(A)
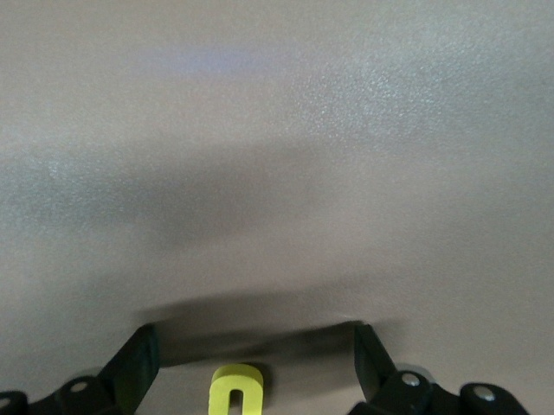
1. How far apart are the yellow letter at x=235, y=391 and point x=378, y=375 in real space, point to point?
7.0 centimetres
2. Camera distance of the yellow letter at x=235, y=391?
15.1 centimetres
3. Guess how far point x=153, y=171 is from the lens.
13.2 centimetres
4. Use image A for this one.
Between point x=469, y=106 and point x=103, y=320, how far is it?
17.5 centimetres
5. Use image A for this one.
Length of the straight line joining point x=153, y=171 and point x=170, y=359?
8.3 centimetres
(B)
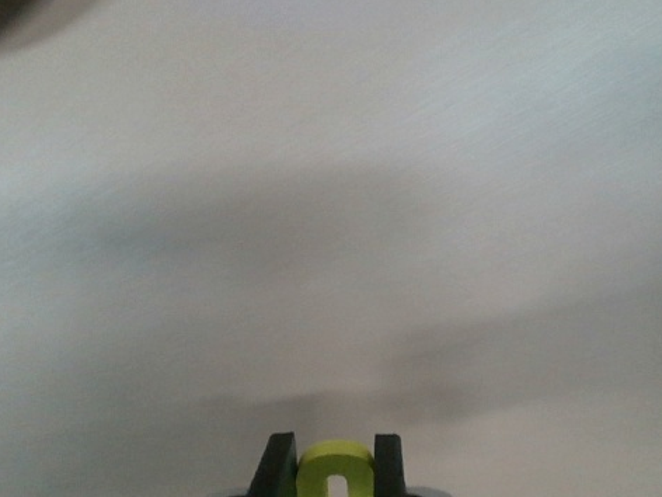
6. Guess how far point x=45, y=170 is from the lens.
20.2 centimetres
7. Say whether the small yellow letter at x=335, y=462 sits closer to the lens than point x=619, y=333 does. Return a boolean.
true
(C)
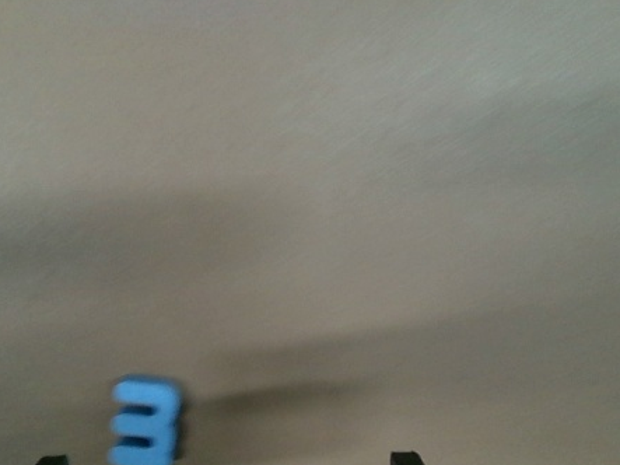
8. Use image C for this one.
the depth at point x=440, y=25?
20.6 centimetres
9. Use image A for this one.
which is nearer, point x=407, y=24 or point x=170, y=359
point x=407, y=24
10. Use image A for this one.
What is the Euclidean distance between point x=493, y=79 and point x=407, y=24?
4.1 centimetres
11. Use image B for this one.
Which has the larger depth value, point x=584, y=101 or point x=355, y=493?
point x=584, y=101
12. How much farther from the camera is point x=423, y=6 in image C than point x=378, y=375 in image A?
9.1 centimetres
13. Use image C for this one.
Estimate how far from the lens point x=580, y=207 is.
21.9 centimetres
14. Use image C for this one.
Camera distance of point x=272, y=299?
21.2 centimetres
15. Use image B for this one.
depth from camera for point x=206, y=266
20.4 centimetres
